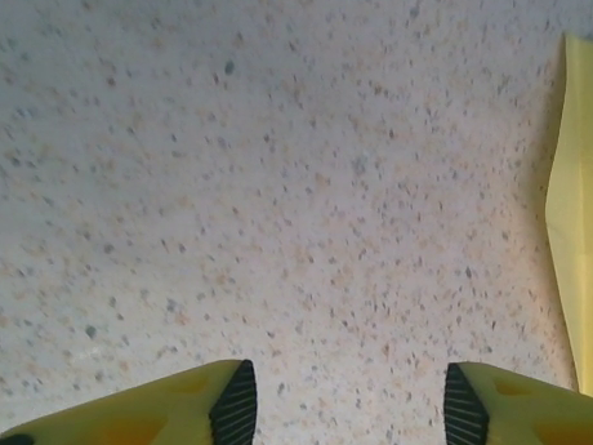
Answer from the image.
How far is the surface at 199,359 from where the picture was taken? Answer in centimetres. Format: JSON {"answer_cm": 19.2}
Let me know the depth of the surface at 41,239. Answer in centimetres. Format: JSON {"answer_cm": 17.4}
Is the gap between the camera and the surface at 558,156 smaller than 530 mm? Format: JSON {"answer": true}
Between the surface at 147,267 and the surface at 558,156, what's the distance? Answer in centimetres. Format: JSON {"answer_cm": 19.7}
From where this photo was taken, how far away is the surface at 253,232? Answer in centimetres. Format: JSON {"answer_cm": 19.5}
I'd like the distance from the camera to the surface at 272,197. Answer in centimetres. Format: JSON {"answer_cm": 19.6}
